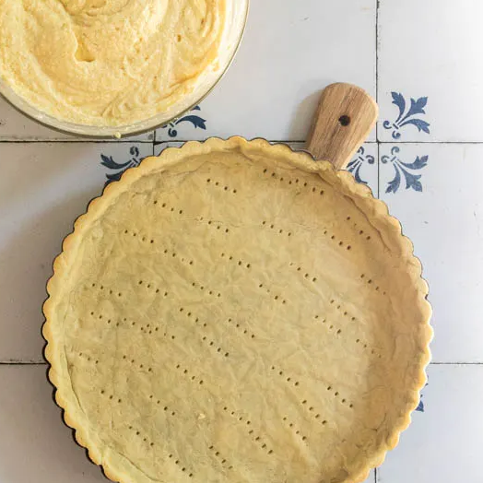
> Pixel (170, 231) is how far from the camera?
81.9 centimetres
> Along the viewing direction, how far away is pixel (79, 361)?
81.6 centimetres
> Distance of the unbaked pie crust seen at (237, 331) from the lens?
82.3 centimetres
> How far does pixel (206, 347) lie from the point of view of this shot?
82.3 centimetres
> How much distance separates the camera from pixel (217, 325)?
82.3 centimetres
